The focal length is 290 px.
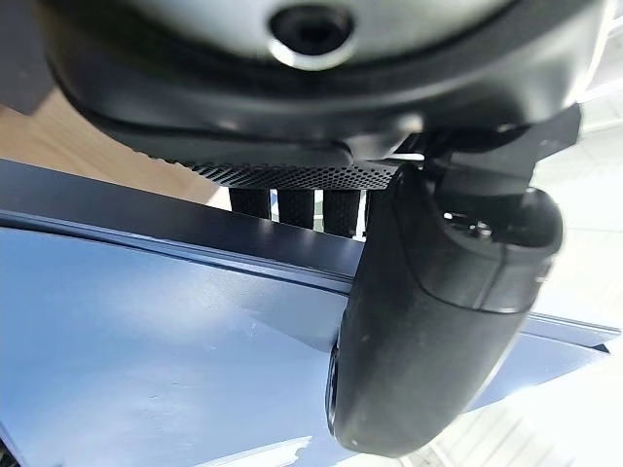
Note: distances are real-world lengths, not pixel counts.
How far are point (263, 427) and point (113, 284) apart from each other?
0.422 feet

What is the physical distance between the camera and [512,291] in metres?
0.058

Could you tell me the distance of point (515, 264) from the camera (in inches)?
2.13

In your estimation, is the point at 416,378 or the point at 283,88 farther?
the point at 416,378

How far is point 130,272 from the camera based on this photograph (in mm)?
100

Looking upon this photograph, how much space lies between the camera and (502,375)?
0.147 meters

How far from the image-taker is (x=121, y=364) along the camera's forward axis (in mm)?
131

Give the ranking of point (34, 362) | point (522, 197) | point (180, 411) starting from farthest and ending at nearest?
point (180, 411), point (34, 362), point (522, 197)

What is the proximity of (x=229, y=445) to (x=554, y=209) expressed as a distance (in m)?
0.209

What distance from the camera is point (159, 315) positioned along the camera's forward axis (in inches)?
4.53

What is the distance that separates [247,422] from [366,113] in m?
0.185

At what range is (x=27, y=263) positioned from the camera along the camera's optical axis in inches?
3.69

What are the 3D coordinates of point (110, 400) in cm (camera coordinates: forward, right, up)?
(14.3, -10.3, -7.5)

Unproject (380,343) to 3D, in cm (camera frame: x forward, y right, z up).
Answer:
(7.9, 1.5, -2.6)

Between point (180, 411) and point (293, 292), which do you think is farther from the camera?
point (180, 411)

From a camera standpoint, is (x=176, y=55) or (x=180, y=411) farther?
(x=180, y=411)

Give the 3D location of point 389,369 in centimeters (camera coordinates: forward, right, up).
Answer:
(8.0, 1.7, -3.3)

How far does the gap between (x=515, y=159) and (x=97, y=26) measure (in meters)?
0.069

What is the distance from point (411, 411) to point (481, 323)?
0.136 ft

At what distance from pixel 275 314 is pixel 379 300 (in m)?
0.050

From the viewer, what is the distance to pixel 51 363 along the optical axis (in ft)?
0.402

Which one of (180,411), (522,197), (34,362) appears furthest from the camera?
(180,411)

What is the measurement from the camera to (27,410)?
5.24 inches
